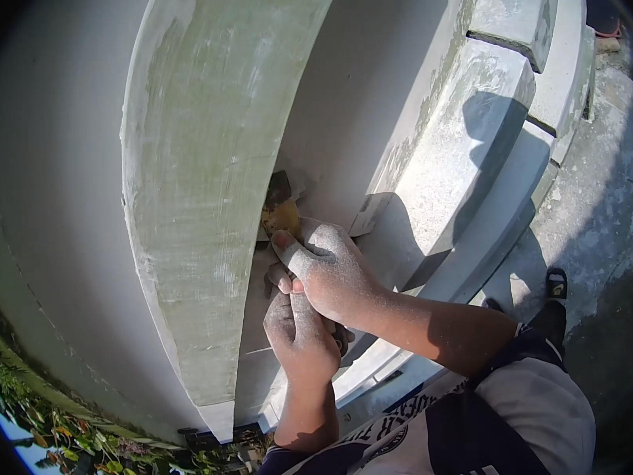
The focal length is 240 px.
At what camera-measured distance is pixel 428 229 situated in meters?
0.263

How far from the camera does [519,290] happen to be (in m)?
0.862

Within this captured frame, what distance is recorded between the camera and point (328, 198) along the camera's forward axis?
260 millimetres

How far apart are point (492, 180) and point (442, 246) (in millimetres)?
107

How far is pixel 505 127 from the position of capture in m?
0.176

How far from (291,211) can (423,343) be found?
18.2cm

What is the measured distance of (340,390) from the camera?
851 millimetres

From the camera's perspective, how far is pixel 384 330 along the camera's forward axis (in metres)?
0.201

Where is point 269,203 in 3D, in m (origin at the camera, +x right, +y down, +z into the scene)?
(-0.042, -0.030, 0.214)

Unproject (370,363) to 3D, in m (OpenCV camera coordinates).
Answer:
(0.172, 0.409, 0.699)

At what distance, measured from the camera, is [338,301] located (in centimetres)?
18.4

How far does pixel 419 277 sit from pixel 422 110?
21.4 cm

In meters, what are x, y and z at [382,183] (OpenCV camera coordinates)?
(0.080, -0.066, 0.282)

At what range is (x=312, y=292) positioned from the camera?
0.184 m

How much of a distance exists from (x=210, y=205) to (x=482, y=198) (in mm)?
293

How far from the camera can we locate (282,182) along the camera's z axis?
0.214 metres

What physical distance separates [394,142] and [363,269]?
150 millimetres

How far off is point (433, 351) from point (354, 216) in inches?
7.25

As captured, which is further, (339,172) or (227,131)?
(339,172)
